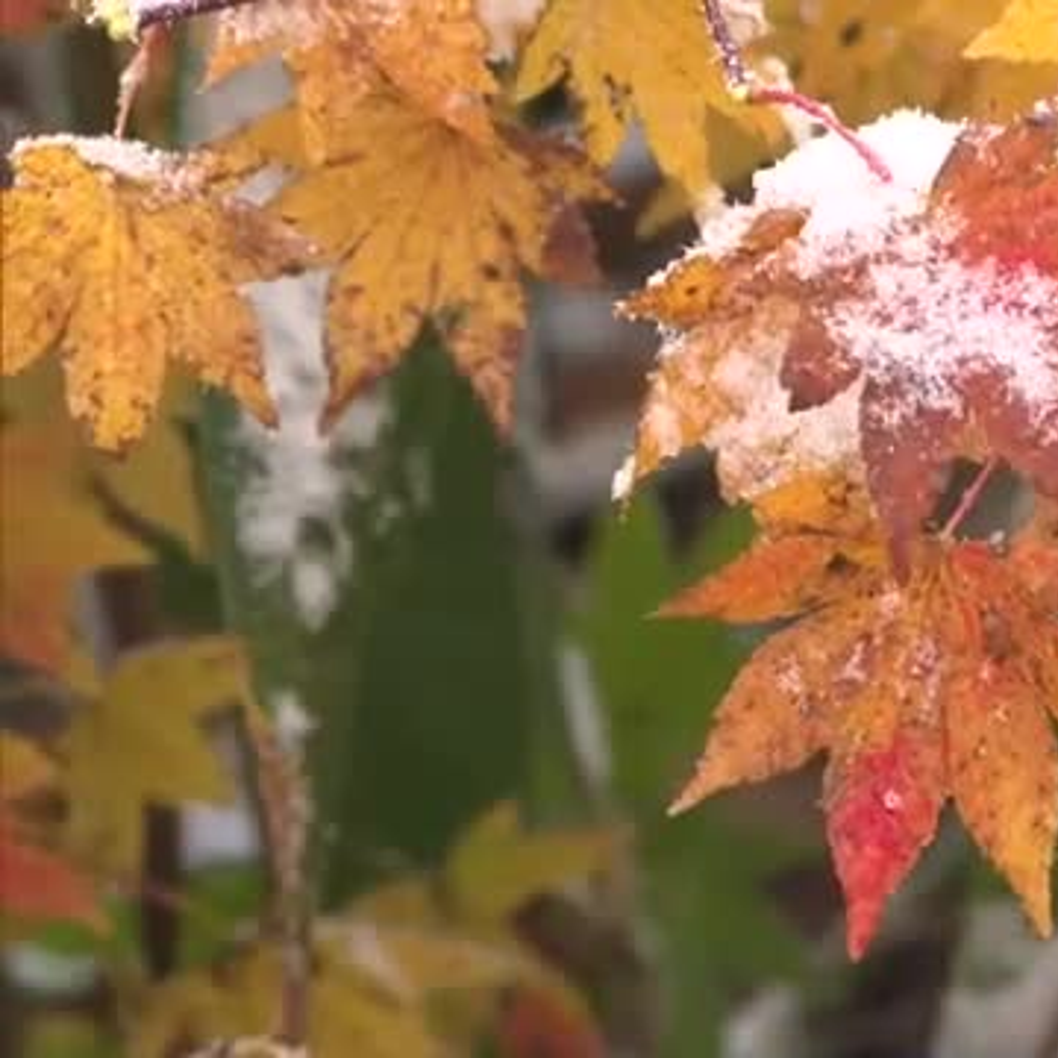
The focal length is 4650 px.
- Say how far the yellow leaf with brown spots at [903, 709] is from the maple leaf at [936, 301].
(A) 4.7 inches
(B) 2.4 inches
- (B)
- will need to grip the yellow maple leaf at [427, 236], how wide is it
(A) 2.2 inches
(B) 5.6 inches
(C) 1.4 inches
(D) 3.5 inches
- (A)
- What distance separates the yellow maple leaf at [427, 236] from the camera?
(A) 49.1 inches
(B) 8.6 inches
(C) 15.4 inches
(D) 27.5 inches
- (D)
